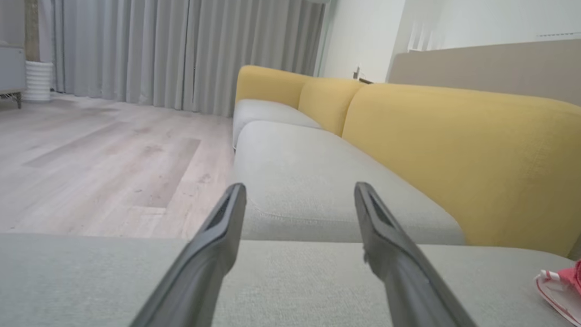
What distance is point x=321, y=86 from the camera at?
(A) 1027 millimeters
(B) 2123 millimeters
B

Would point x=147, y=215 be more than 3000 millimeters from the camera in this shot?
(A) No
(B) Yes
A

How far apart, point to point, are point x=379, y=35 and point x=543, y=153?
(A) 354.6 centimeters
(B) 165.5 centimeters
B

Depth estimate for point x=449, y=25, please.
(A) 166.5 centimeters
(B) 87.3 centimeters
A

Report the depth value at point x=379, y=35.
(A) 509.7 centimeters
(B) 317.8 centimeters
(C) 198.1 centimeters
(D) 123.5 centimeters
C

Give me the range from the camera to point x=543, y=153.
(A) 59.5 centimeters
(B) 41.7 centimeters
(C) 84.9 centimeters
A

